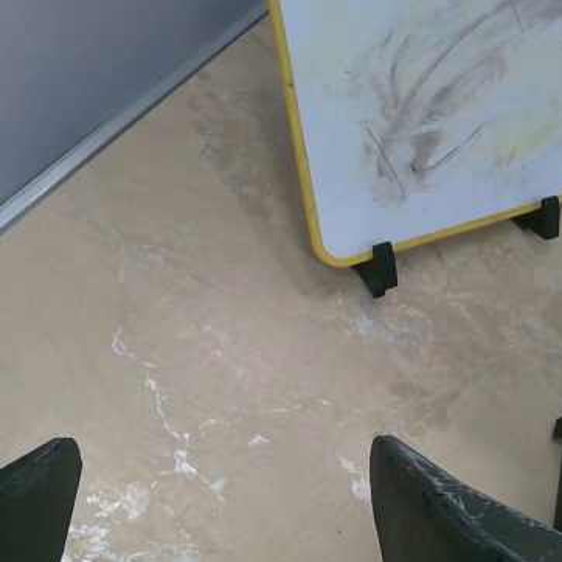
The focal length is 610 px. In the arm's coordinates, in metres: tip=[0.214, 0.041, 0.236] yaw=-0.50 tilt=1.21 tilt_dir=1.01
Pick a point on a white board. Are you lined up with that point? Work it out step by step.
White board: pixel (457, 97)
Going straight down, the gripper lands at: (175, 530)
Error right in the picture ~ 0.172 m
Error up in the picture ~ 0.275 m
Picture right, in the arm's axes = (cos(yaw), sin(yaw)) = (cos(-0.50), sin(-0.50)) = (0.878, -0.479)
Picture up, in the arm's axes = (-sin(yaw), cos(yaw)) = (0.479, 0.878)
Move = error right * picture right + error up * picture up = 0.172 * (0.878, -0.479) + 0.275 * (0.479, 0.878) = (0.283, 0.159) m
Goal = tip + move = (0.214, 0.041) + (0.283, 0.159) = (0.497, 0.200) m
Distance to move = sqrt(0.283**2 + 0.159**2) = 0.325 m
Lined up (within 0.02 m)? 0.325 >= 0.02, so no
